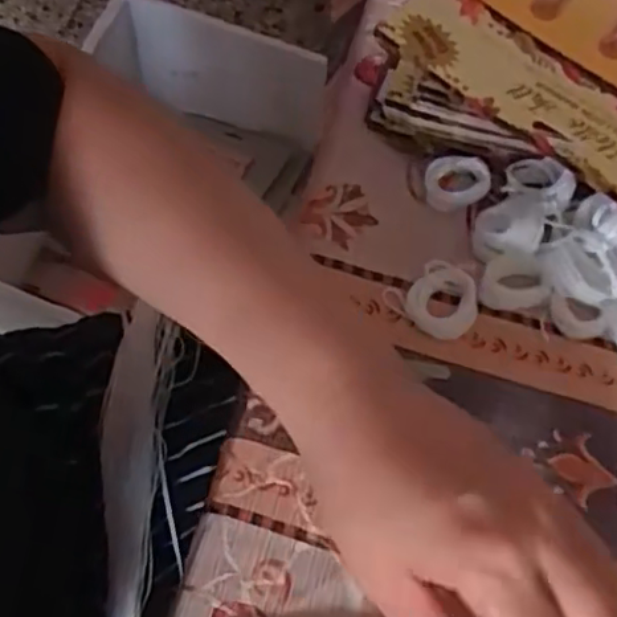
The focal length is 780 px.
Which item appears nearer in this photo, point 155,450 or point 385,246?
point 385,246

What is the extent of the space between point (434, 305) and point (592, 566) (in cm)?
13.8

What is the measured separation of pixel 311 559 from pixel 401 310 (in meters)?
0.118

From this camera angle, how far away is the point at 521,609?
24.3 centimetres

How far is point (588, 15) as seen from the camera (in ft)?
1.272

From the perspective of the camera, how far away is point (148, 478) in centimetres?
48.8

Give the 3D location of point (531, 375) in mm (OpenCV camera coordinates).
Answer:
(98, 30, 348)

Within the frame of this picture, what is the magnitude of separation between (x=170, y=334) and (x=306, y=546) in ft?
0.826

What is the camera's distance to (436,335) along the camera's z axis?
35.1cm

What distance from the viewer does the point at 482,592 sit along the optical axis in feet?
0.809

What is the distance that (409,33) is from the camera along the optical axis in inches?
14.51

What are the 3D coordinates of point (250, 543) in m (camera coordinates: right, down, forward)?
(-0.023, 0.093, 0.304)

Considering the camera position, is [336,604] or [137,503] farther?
[137,503]

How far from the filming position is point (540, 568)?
247 millimetres

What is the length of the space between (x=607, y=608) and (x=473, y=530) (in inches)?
2.06

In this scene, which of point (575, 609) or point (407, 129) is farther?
point (407, 129)

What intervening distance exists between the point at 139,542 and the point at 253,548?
0.687 ft

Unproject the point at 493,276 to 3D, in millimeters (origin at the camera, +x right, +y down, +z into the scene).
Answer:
(83, -14, 358)

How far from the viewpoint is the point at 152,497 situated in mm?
491

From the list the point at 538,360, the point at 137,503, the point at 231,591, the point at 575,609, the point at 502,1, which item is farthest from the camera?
the point at 137,503

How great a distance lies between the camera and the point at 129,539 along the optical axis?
481 mm

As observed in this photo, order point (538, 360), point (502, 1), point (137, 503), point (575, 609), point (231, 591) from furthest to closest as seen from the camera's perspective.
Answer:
point (137, 503) → point (502, 1) → point (538, 360) → point (231, 591) → point (575, 609)

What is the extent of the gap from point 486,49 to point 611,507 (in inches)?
8.37
